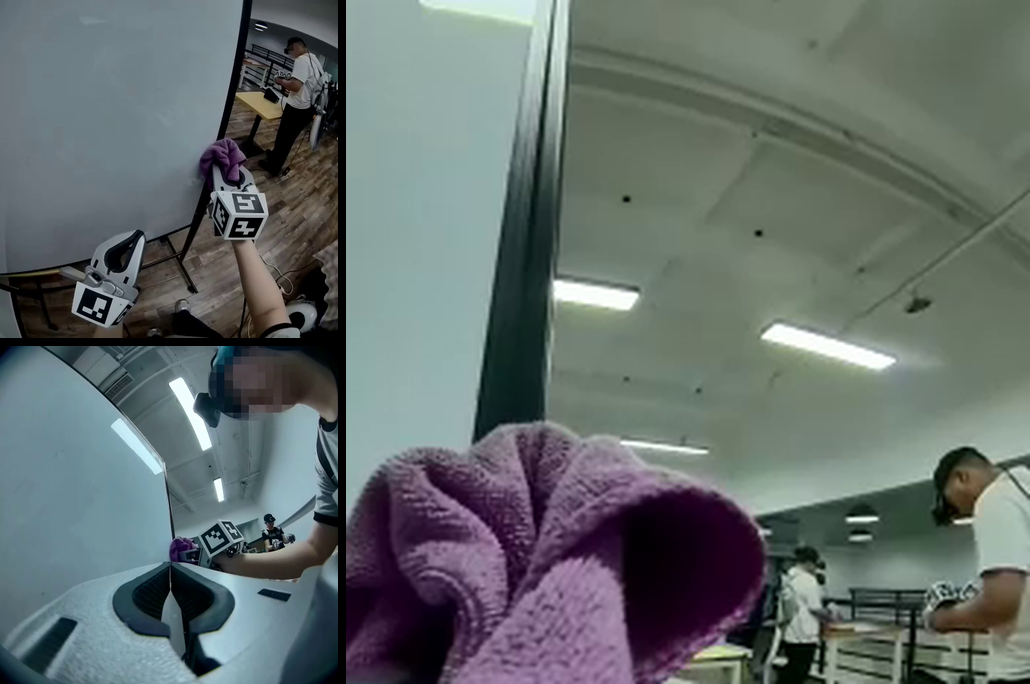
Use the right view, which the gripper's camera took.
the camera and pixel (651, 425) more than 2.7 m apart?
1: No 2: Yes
2
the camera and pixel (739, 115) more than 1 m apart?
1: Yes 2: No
1
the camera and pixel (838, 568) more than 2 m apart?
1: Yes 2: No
1
